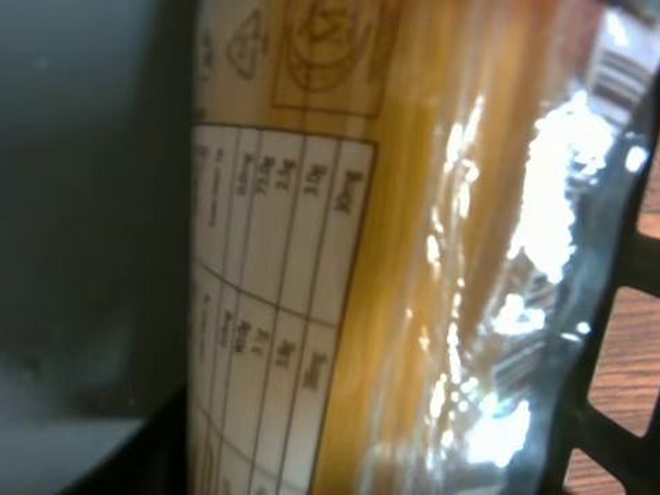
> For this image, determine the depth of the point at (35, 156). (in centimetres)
Roughly 7.8 centimetres.
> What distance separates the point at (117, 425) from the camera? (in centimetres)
That's 9.5 centimetres.
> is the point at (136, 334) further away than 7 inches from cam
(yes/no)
No.
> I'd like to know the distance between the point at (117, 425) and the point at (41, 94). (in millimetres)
approx 68 millimetres
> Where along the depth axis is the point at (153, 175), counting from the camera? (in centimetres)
It's about 8.3 centimetres away.
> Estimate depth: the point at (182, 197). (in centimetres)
The camera is 8.5 centimetres from the point at (182, 197).
